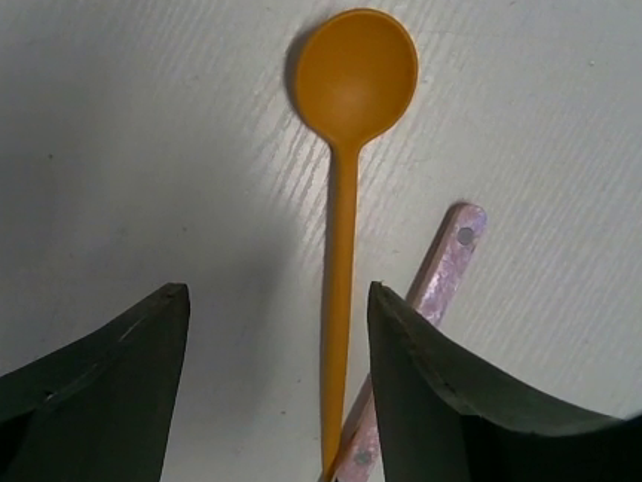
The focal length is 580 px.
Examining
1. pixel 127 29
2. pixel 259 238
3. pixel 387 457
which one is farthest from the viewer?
pixel 259 238

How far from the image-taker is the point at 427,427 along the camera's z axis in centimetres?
8.3

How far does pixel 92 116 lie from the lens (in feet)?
0.621

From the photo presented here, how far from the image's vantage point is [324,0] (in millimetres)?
196

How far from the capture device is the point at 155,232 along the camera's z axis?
200 mm

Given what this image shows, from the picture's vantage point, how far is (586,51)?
217 millimetres

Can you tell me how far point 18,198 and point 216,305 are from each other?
7.6 cm

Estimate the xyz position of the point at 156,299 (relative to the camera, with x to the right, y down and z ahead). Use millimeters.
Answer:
(-37, 13, 129)

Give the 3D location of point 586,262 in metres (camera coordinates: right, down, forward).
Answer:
(0.106, 0.009, 0.235)

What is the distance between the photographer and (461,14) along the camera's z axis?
20.6cm

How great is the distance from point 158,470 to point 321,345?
0.355 feet

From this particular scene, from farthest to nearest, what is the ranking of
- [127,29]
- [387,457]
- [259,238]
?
[259,238] → [127,29] → [387,457]

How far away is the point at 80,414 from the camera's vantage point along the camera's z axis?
7.7 cm

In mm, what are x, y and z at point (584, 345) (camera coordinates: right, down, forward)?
(108, 43, 243)

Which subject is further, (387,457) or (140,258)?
(140,258)

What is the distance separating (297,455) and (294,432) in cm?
1.0

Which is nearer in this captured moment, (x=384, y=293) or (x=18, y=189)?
(x=384, y=293)

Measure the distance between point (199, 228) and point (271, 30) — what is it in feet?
0.235

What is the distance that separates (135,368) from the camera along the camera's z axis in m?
0.102

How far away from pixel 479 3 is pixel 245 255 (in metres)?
0.122

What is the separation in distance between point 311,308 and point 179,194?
2.51 inches

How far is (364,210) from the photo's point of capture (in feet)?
0.700

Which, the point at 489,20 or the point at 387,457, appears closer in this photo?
the point at 387,457
